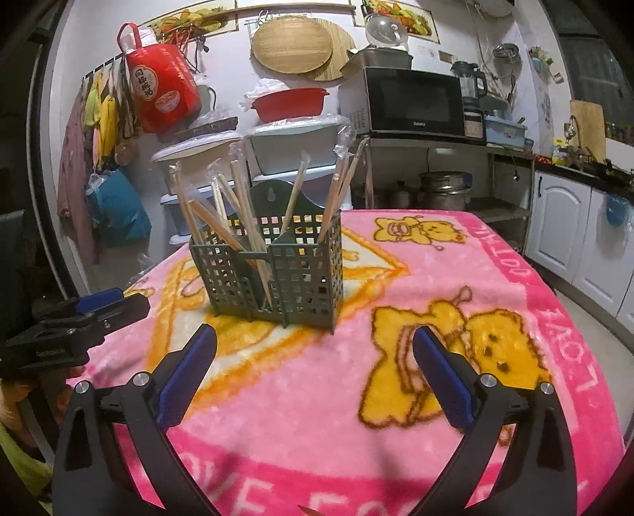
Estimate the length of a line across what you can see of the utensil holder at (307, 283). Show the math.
True span ≈ 17.5 cm
Edge pixels: (260, 319), (277, 180)
Span in pixels = √((277 - 260)² + (319 - 180)²) = 140 px
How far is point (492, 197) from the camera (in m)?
1.339
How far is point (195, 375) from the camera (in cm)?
8.3
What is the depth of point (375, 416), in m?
0.167
